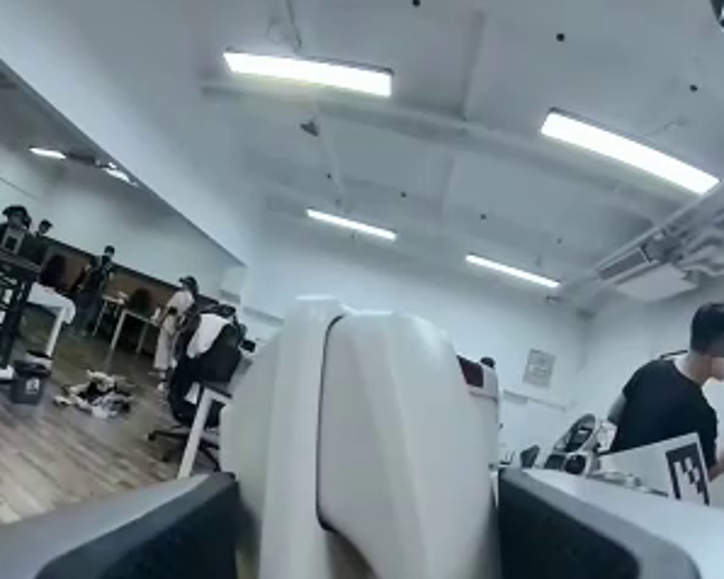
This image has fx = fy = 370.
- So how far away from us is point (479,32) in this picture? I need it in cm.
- 244.8 cm
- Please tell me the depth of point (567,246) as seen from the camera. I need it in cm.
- 462.7 cm
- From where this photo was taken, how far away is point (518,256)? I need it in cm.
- 490.8 cm
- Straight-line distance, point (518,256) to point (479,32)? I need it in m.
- 3.172 m
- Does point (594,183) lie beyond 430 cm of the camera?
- No
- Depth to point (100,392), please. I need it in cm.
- 295.4 cm
